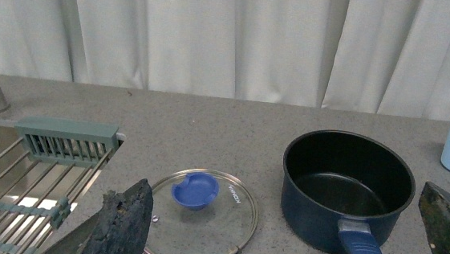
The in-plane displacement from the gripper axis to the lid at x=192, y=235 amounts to 9 centimeters left and 26 centimeters down.
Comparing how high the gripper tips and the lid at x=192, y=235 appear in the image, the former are higher.
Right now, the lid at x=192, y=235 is 35 centimeters from the gripper tips.
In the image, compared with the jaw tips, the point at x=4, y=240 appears lower.
